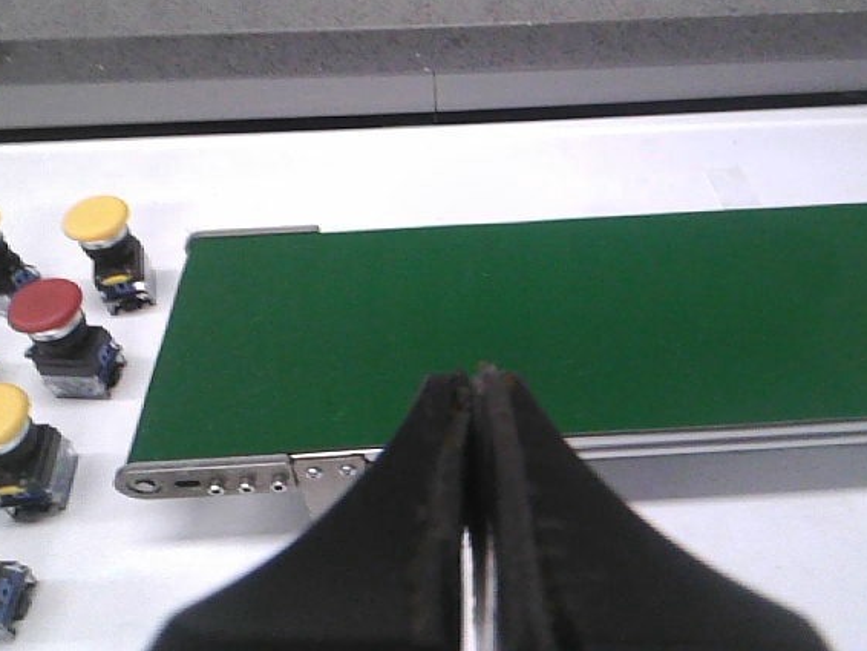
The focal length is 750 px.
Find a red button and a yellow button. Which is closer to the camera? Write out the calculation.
Red button: at (48, 304), depth: about 40.5 cm
Yellow button: at (98, 216), depth: about 45.3 cm
Depths: 40.5 < 45.3
Closer to the camera: red button
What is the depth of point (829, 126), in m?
0.632
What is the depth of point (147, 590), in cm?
37.4
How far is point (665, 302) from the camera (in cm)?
40.9
